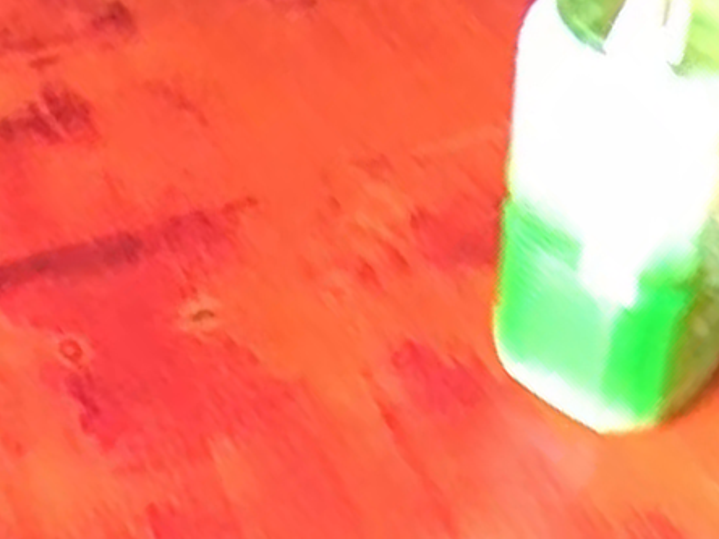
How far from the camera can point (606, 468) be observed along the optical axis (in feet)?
1.452

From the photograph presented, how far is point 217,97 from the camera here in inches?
23.76

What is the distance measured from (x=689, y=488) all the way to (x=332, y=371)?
0.141m

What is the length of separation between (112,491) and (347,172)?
187 mm

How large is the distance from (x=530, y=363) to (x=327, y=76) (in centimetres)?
21.8

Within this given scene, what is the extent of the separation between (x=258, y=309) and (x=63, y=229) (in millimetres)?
102

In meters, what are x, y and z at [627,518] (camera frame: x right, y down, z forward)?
(0.093, 0.087, 0.430)

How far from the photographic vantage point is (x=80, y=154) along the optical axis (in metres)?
0.578

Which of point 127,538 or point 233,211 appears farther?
point 233,211

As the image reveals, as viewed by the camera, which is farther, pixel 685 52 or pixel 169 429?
pixel 169 429

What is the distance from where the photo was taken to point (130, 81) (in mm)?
612

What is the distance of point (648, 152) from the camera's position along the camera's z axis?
0.361 meters

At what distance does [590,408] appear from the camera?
0.445 metres

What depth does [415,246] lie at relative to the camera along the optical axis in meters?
0.529

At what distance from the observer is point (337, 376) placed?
0.481 metres

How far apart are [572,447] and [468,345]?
6.4cm

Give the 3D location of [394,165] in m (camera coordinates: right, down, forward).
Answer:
(0.016, -0.047, 0.560)

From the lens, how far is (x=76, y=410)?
1.537 feet

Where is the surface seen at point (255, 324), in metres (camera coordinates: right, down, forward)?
(-0.042, 0.022, 0.498)

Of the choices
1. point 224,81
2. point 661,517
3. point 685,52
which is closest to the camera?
point 685,52

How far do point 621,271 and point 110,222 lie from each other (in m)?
0.249

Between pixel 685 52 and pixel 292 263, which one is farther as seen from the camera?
pixel 292 263

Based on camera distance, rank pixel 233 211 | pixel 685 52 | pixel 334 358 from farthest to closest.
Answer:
1. pixel 233 211
2. pixel 334 358
3. pixel 685 52
